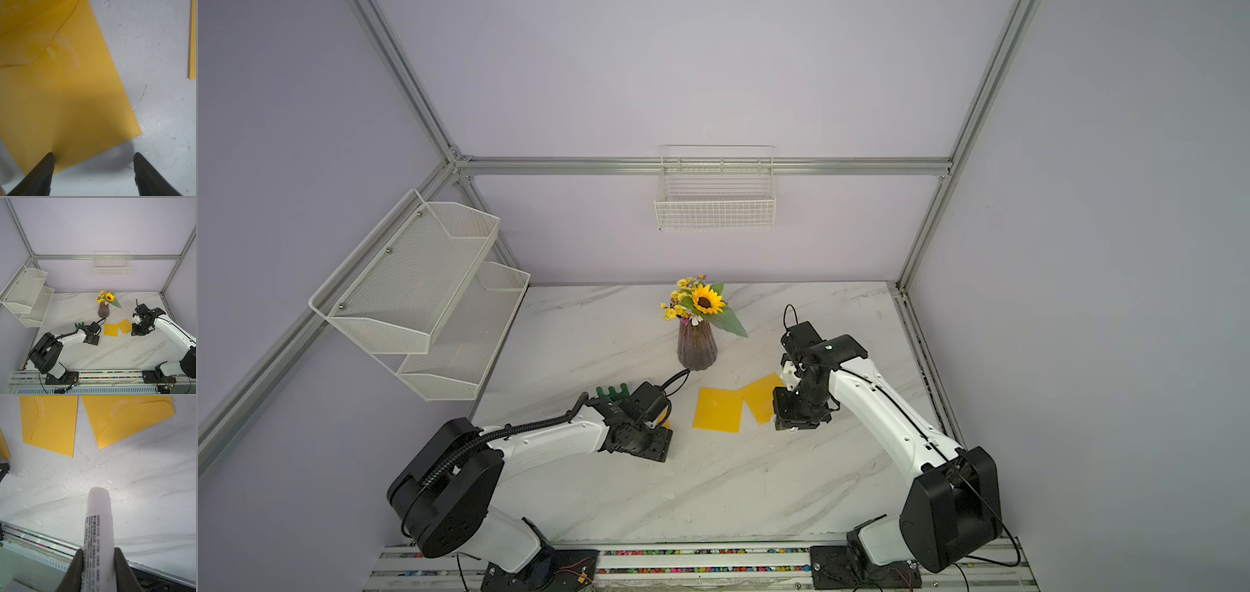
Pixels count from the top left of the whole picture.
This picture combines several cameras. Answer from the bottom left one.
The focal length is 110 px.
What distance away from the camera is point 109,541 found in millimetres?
84

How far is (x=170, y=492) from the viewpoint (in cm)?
18.4

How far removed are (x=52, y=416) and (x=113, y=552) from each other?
0.21 m

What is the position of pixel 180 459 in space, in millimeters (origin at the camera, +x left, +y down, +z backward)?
(-121, -48, -162)

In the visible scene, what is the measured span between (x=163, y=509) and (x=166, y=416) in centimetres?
13.5

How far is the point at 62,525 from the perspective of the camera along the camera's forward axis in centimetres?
28.6

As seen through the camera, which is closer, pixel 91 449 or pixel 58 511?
pixel 91 449

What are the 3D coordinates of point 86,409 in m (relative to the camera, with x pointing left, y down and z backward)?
(0.018, -0.122, -0.168)

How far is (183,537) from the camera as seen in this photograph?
20.9 centimetres

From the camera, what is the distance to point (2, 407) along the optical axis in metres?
0.20

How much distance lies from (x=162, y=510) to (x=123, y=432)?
0.466 feet

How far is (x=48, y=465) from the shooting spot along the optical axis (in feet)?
0.74

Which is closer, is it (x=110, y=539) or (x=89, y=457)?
(x=110, y=539)

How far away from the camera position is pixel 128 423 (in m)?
0.16

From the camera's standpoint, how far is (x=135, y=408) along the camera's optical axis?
0.495 ft

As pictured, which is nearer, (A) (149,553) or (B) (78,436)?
(B) (78,436)

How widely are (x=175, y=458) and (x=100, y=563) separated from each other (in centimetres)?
17.2
